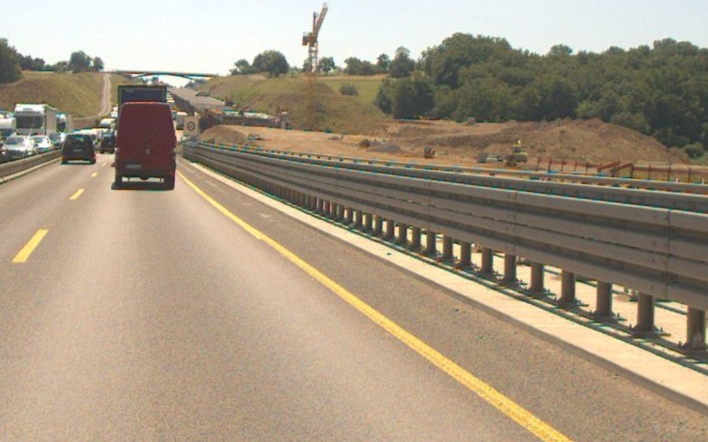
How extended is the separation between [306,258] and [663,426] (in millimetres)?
10972

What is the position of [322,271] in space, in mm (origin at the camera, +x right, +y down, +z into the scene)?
(-388, 582, 16857)

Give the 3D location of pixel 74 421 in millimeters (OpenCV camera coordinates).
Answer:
(-1533, 1053, 7546)

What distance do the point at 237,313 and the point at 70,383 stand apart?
382 cm

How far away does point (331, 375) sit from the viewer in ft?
30.8

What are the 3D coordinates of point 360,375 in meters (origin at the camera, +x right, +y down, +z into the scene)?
(0.04, 0.99, 9.44)

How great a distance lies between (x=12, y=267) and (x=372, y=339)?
264 inches

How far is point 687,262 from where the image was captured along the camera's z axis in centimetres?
1022

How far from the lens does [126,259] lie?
1785cm

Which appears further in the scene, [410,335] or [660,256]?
[410,335]

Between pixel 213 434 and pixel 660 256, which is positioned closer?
pixel 213 434

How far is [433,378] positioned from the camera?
9.42 m

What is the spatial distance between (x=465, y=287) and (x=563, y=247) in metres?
1.75

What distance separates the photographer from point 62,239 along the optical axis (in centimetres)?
2096

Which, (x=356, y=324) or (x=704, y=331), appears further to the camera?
(x=356, y=324)

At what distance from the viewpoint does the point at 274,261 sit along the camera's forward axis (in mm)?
18224

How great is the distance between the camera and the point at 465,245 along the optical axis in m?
17.5

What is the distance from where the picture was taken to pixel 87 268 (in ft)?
54.3

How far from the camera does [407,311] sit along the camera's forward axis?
13.2 metres

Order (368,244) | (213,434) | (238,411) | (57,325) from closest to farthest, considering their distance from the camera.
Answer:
(213,434), (238,411), (57,325), (368,244)

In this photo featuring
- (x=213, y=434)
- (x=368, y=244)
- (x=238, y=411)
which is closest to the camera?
(x=213, y=434)

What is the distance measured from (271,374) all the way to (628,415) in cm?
233

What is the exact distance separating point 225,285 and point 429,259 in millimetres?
3957
